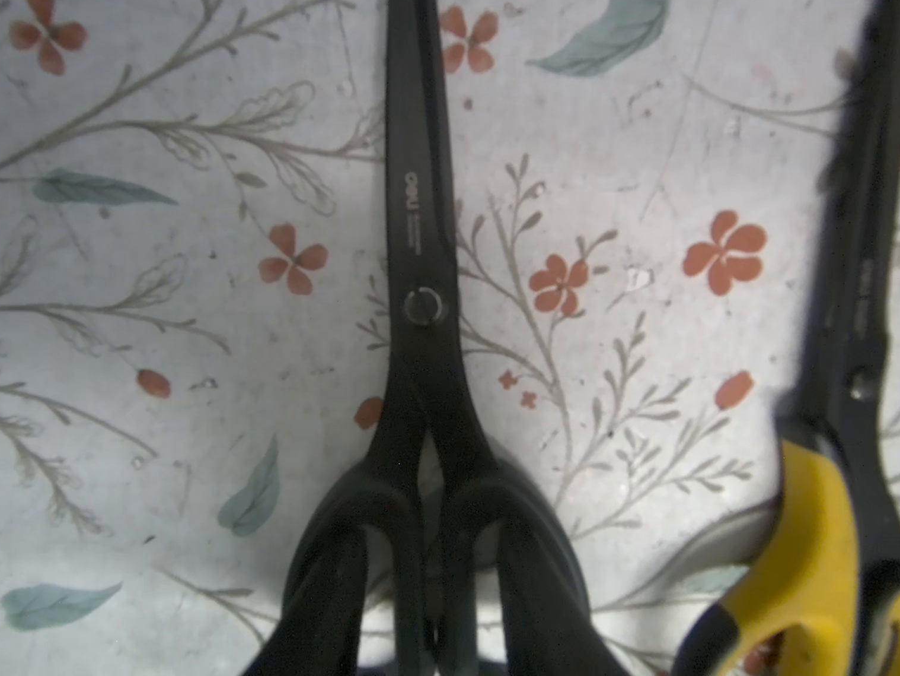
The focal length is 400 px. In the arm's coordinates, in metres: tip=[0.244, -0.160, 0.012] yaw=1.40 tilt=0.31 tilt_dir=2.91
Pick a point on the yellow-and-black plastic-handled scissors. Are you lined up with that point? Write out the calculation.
Yellow-and-black plastic-handled scissors: pixel (836, 588)
Spot straight below the gripper: (427, 545)
Gap right in the image ≈ 0.086 m
Gap up in the image ≈ -0.001 m
Image right, in the arm's axes = (cos(yaw), sin(yaw)) = (cos(1.40), sin(1.40)) = (0.170, 0.985)
Image up, in the arm's axes = (-sin(yaw), cos(yaw)) = (-0.985, 0.170)
Move = gap right × image right + gap up × image up = 0.086 × (0.170, 0.985) + (-0.001) × (-0.985, 0.170) = (0.016, 0.085) m
Goal = tip + move = (0.244, -0.160) + (0.016, 0.085) = (0.260, -0.075) m
Length of the move = √(0.016² + 0.085²) = 0.086 m
Lined up (within 0.02 m)? 0.086 ≥ 0.02, so no
